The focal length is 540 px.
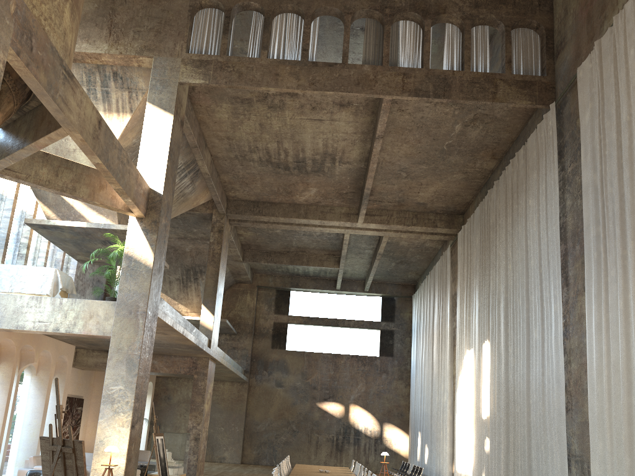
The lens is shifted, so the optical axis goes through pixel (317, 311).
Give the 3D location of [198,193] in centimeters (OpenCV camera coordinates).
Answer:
(-385, -380, 1756)

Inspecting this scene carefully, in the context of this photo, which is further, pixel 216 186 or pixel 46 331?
pixel 216 186

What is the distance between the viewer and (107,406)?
10088mm

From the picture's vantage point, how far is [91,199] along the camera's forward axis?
10210 mm

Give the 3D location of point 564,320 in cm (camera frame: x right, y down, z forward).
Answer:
(470, 17, 1037)

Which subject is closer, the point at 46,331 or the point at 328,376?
the point at 46,331

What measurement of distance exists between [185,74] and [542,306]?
8901mm

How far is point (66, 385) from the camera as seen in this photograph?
1662 centimetres

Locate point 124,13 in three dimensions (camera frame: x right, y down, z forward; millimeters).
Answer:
(-4216, -6515, 11895)

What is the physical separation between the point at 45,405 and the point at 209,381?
4862mm

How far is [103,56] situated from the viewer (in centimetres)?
1177

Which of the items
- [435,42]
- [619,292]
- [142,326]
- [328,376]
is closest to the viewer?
[619,292]

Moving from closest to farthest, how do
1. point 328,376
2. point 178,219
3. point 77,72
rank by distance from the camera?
1. point 77,72
2. point 178,219
3. point 328,376

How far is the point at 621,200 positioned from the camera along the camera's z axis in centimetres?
832

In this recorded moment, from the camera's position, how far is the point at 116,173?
9.27 meters

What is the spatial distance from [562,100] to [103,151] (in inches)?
353

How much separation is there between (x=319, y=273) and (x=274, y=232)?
5.54 m

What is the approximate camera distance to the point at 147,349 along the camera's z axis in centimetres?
1065

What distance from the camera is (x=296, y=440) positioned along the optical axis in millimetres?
26303

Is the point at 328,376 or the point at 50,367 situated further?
the point at 328,376

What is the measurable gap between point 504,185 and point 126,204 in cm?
922

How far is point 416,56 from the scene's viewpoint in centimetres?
1212

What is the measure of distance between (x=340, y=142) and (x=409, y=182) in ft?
9.89
